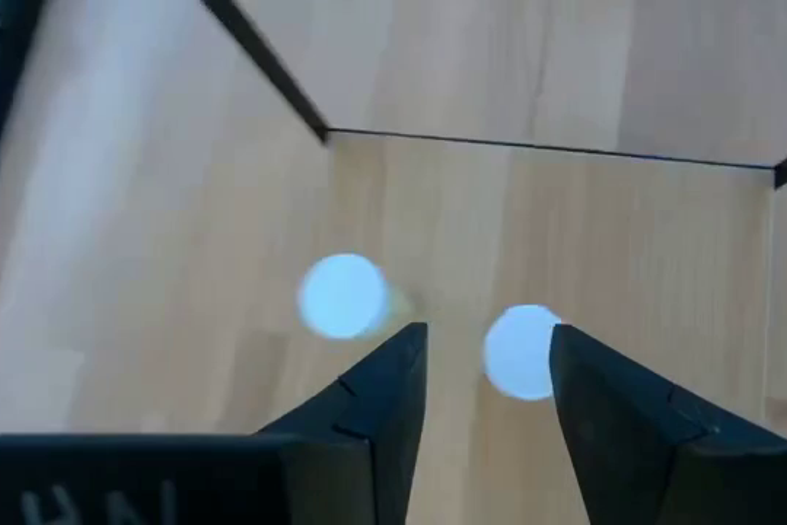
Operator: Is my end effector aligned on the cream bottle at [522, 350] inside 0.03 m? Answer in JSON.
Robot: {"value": true}
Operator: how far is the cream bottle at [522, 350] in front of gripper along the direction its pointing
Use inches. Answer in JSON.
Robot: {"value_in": 1.0}
